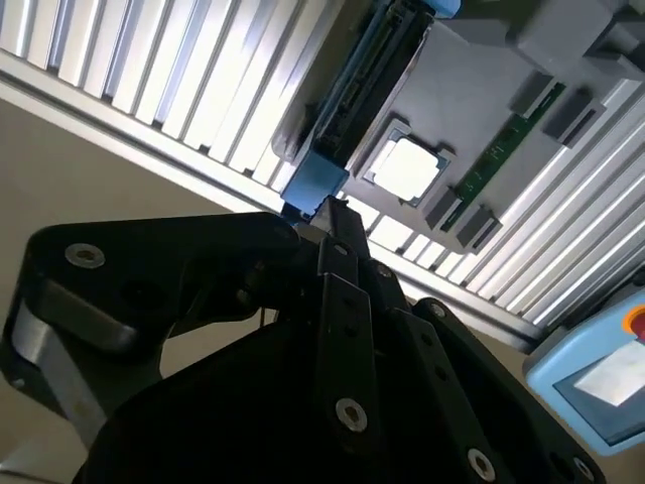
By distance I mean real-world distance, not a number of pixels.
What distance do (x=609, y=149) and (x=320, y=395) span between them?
1.205 feet

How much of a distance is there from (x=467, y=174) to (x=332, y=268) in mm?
260

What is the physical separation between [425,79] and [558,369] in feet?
1.055

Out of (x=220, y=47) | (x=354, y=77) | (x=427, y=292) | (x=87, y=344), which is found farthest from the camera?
(x=427, y=292)

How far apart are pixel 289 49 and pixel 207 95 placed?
7.5 centimetres

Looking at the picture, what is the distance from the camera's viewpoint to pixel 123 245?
0.266 ft

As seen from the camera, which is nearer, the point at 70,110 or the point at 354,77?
the point at 354,77

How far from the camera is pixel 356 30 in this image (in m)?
0.282

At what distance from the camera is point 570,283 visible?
39.9 cm

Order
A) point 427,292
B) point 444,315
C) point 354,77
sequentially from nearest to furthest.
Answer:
point 444,315, point 354,77, point 427,292

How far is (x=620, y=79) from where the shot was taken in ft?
0.968

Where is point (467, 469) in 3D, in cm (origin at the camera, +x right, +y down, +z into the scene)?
(2.3, 3.7, 6.3)

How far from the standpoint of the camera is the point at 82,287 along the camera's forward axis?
0.068m

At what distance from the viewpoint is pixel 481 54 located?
28.7cm

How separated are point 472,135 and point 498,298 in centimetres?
18.4

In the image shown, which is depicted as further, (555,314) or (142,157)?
(555,314)

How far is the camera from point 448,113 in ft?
1.010

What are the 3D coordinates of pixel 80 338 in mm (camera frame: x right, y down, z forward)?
(-41, 17, 68)

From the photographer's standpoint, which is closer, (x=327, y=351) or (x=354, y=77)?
(x=327, y=351)

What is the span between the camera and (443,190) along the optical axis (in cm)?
34.0

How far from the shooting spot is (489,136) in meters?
0.317

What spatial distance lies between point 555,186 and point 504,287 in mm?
115

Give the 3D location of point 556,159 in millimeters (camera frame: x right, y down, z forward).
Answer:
(198, -67, 332)
